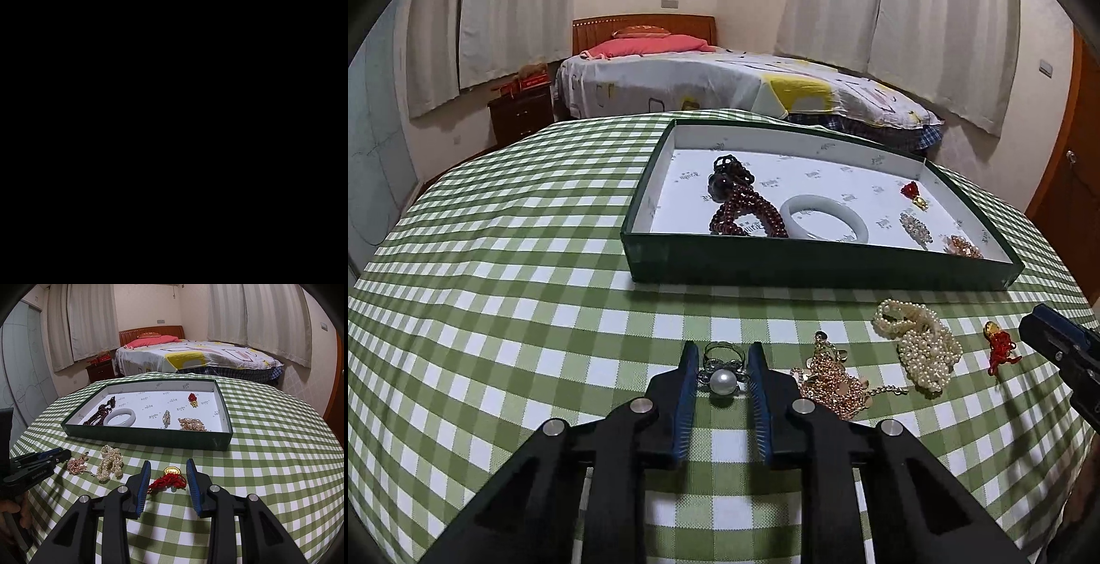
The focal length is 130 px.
| depth to the point at (240,433) | 20.3 centimeters. |
| the nightstand at (99,370) distance from the point at (105,417) | 209.4 centimeters. |
| distance from camera to the nightstand at (99,370) | 182.1 centimeters. |
| more distant: the bed at (193,357) or the red tassel charm at (169,478) | The bed. |
| range the point at (209,332) to the green tray at (146,437) | 233.5 centimeters. |
